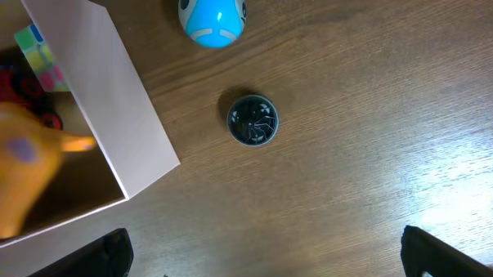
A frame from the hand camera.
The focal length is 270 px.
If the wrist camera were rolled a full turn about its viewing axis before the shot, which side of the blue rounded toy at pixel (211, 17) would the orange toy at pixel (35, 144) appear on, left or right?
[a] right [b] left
b
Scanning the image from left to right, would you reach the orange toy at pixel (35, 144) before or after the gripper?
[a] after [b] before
b
